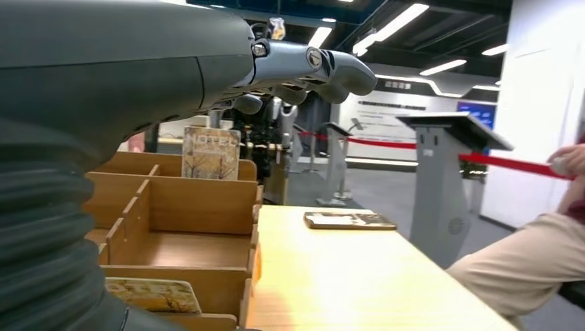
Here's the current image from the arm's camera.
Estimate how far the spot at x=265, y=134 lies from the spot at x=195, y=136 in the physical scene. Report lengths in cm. 211
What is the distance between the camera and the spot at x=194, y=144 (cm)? 27
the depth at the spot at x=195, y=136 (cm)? 27
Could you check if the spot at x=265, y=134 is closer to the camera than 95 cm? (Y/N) N.
